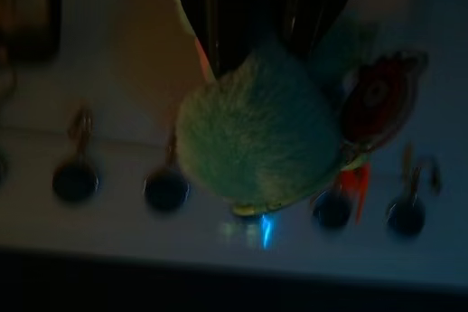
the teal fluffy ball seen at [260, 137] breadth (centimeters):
4
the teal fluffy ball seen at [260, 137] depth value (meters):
0.08
